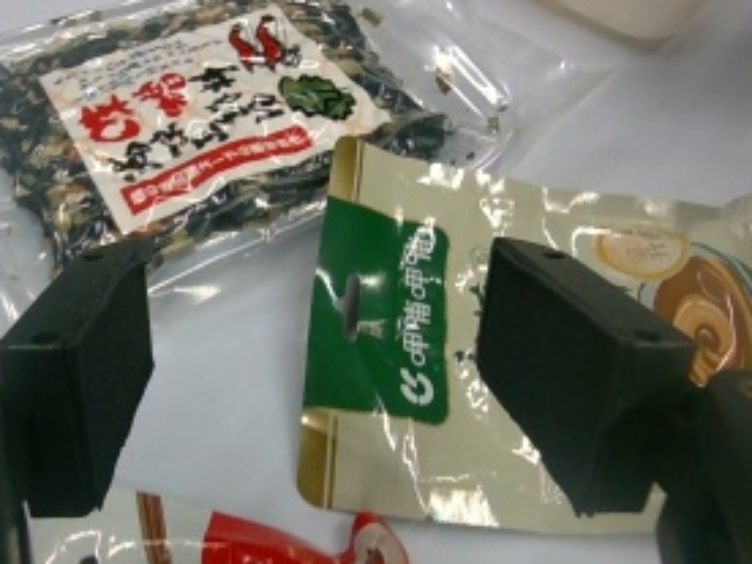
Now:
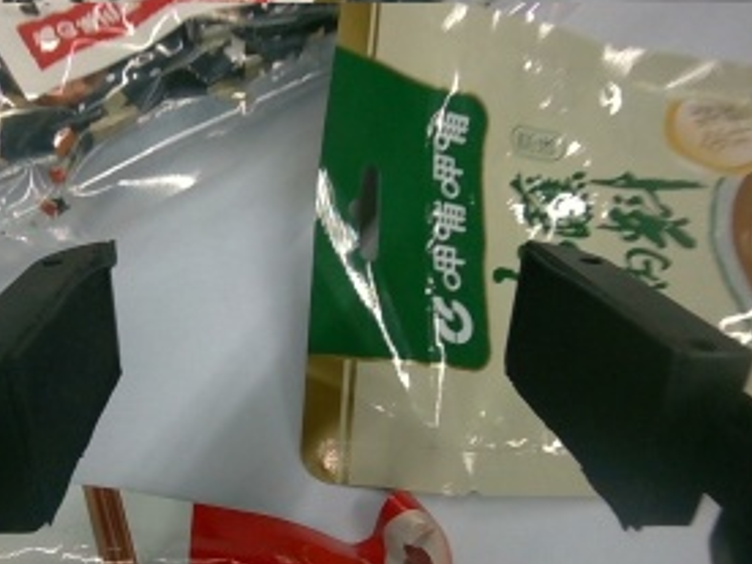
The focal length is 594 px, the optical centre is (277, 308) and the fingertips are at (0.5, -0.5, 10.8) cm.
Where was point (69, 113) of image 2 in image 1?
[148, 242]
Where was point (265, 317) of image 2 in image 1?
[274, 386]
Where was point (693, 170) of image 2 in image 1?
[620, 277]
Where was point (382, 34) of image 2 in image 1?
[363, 187]
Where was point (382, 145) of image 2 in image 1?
[364, 261]
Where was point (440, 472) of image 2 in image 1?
[402, 501]
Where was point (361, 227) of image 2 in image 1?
[347, 317]
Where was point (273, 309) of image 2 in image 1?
[280, 380]
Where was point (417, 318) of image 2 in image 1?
[387, 383]
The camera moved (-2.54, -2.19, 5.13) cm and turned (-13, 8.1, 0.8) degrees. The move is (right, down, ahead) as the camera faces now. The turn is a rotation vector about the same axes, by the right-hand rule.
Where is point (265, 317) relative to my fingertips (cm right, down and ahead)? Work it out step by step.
Match in image 1: (274, 386)
Lens distortion: small
Without the rotation = (274, 386) rotated by (13, -8.1, -0.8) degrees = (189, 251)
Parallax in x = 189 - 265 = -76 px
Pixels from centre = 189 - 277 = -88 px
Depth = (focal length * move right - pixels from centre * move ahead) / parallax = (594 * (-2.54) - (-88) * 5.13) / (-76) = (-1508.76 - (-451.44)) / (-76) = -1057.32 / (-76) = 13.9 cm
Right of the camera = (x - centre x) * depth / focal length = (265 - 277) * 13.9 / 594 = -0.3 cm
Down from the camera = (y - centre y) * depth / focal length = (317 - 308) * 13.9 / 594 = 0.2 cm
From the fingertips = (right, down, depth) - fingertips = (-0.3, 0.2, 13.9) - (0.5, -0.5, 10.8) = (-0.8, 0.7, 3.1) cm
Between the fingers? no
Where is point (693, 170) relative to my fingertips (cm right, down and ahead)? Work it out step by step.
Match in image 1: (620, 277)
Lens distortion: small
Without the rotation = (620, 277) rotated by (13, -8.1, -0.8) degrees = (525, 140)
Parallax in x = 525 - 693 = -168 px
Pixels from centre = 525 - 277 = 248 px
Depth = (focal length * move right - pixels from centre * move ahead) / parallax = (594 * (-2.54) - 248 * 5.13) / (-168) = (-1508.76 - 1272.24) / (-168) = -2781 / (-168) = 16.6 cm
Right of the camera: about 11.8 cm
Down from the camera: about -3.9 cm
From the fingertips = (right, down, depth) - fingertips = (11.8, -3.9, 16.6) - (0.5, -0.5, 10.8) = (11.3, -3.4, 5.8) cm
Between the fingers? no
